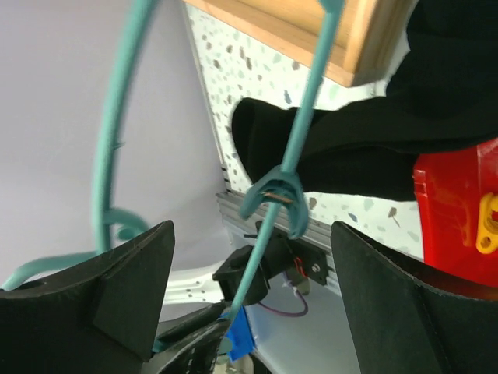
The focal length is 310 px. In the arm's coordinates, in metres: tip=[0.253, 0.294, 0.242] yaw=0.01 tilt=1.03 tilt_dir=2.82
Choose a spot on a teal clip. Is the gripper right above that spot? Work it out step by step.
Teal clip: pixel (278, 187)
Spot straight below the gripper: (484, 130)
Offset right in the picture: about -0.006 m
Offset up in the picture: about 0.013 m, ignoring height (the point only appears below the landing spot because of the viewpoint)
Picture right, in the arm's axes = (cos(yaw), sin(yaw)) = (cos(0.01), sin(0.01)) = (1.000, 0.010)
Picture up, in the arm's axes = (-sin(yaw), cos(yaw)) = (-0.010, 1.000)
Move = offset right * picture right + offset up * picture up = -0.006 * (1.000, 0.010) + 0.013 * (-0.010, 1.000) = (-0.006, 0.013) m
Goal = tip + move = (0.253, 0.294) + (-0.006, 0.013) = (0.247, 0.307) m
Length of the move = sqrt((-0.006)^2 + 0.013^2) = 0.014 m
Lined up (within 0.02 m)? 0.014 < 0.02, so yes
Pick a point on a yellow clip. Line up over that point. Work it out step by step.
Yellow clip: pixel (486, 243)
Spot straight below the gripper: (484, 130)
Offset right in the picture: about 0.041 m
Offset up in the picture: about -0.092 m
Picture right, in the arm's axes = (cos(yaw), sin(yaw)) = (cos(0.01), sin(0.01)) = (1.000, 0.010)
Picture up, in the arm's axes = (-sin(yaw), cos(yaw)) = (-0.010, 1.000)
Move = offset right * picture right + offset up * picture up = 0.041 * (1.000, 0.010) + (-0.092) * (-0.010, 1.000) = (0.042, -0.092) m
Goal = tip + move = (0.253, 0.294) + (0.042, -0.092) = (0.295, 0.202) m
Length of the move = sqrt(0.042^2 + (-0.092)^2) = 0.101 m
Already lined up (within 0.02 m)? 0.101 >= 0.02, so no
